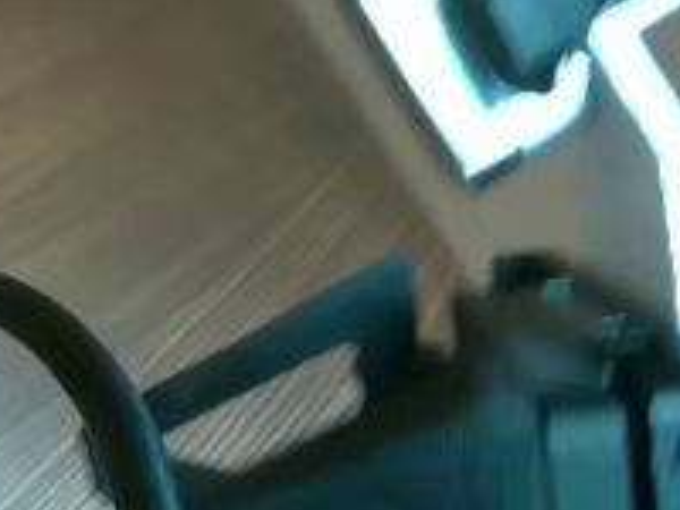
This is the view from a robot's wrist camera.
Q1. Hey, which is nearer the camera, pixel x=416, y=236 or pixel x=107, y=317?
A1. pixel x=107, y=317

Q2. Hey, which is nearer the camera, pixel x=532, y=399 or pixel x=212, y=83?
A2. pixel x=532, y=399

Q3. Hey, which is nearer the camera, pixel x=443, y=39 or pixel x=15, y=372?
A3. pixel x=443, y=39

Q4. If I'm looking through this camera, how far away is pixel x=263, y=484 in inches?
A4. roughly 6 in

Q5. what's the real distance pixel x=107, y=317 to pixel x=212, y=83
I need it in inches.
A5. roughly 9 in

